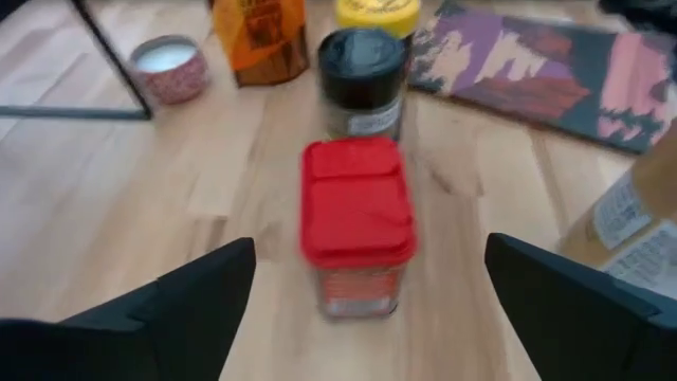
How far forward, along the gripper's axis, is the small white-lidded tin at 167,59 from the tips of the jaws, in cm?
22.1cm
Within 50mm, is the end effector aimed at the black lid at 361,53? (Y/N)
N
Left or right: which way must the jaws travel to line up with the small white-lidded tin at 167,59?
left
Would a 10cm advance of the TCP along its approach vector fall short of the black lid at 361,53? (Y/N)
N
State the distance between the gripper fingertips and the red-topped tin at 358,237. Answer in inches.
1.0in
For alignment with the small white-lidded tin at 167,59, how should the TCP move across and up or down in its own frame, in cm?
left 16.2cm and up 6.4cm
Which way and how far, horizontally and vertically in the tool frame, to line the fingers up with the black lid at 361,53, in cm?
left 0.1cm and up 6.3cm
